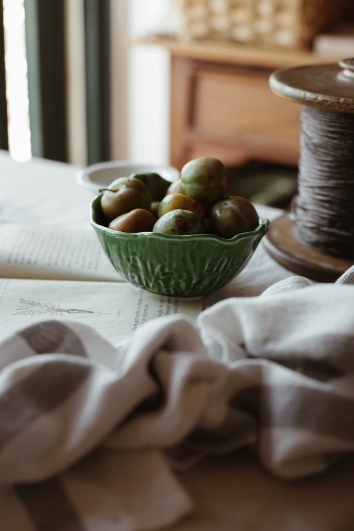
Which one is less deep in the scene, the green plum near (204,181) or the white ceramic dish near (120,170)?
The green plum.
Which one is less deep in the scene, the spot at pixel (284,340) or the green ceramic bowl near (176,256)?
The spot at pixel (284,340).
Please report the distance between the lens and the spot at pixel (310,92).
Roughly 0.783 m.
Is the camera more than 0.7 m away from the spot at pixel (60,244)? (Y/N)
Y.
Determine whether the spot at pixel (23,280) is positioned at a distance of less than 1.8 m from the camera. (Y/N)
Y.
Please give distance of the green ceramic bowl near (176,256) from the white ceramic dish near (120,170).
Roughly 0.315 m.
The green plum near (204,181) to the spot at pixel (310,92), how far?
Roughly 0.140 m.
